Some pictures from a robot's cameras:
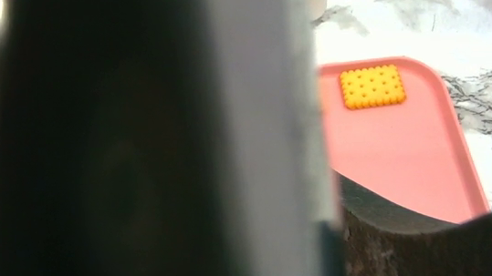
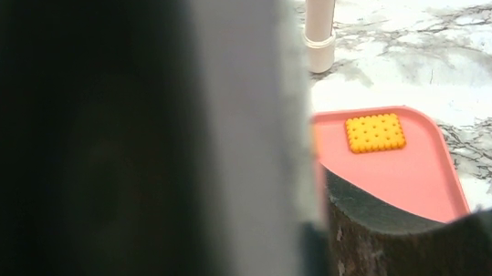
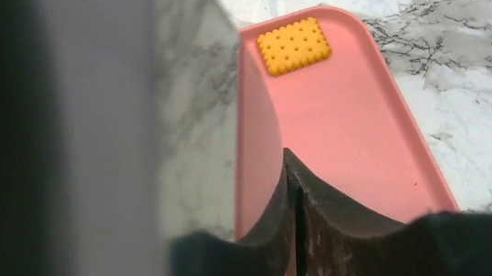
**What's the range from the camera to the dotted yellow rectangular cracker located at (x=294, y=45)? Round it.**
26 centimetres

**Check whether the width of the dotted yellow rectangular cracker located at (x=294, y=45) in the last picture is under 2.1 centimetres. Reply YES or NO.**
NO

